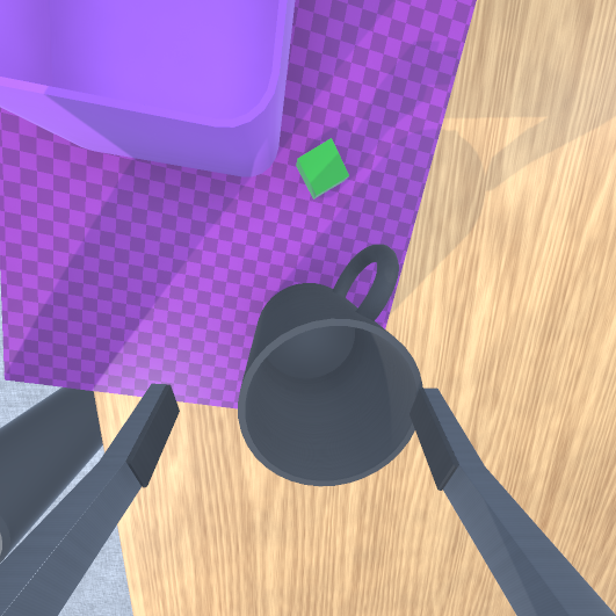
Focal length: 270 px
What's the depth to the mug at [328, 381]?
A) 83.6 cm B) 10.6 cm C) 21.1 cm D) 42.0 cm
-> C
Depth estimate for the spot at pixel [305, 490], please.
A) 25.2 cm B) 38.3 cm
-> A
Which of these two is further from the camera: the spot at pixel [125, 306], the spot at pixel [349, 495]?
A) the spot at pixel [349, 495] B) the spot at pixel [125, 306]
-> A
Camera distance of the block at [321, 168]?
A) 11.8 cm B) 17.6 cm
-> B
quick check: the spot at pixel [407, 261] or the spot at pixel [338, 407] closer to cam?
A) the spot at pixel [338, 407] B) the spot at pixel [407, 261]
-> A
